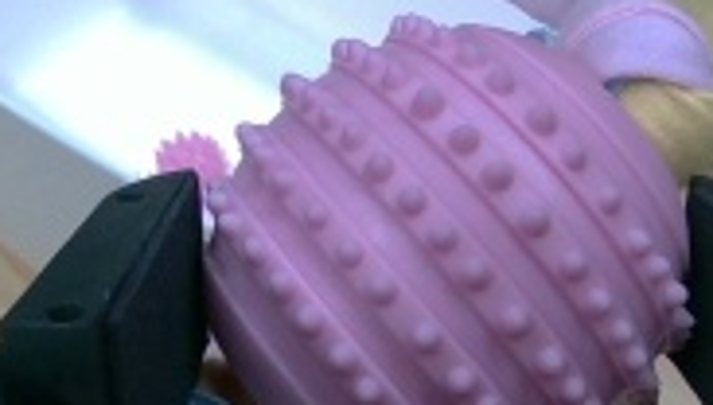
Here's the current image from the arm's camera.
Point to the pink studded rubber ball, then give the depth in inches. (446,262), 3.2 inches
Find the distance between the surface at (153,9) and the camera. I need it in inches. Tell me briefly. Maybe 16.1 inches.
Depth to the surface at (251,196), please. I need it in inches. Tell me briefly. The camera is 3.6 inches from the surface at (251,196).
